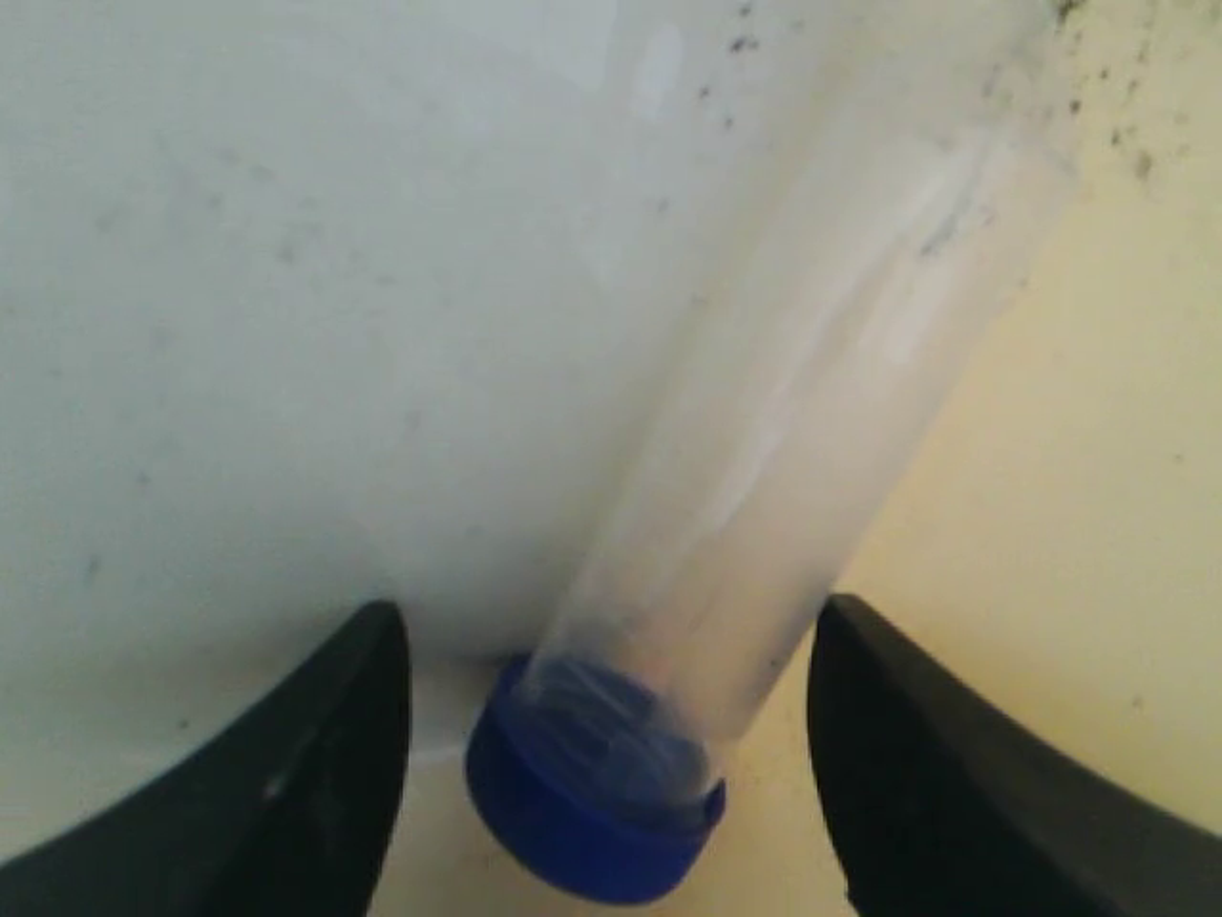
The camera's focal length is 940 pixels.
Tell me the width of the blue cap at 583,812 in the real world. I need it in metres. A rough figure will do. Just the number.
0.03
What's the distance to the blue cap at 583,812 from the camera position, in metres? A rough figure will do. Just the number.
0.11
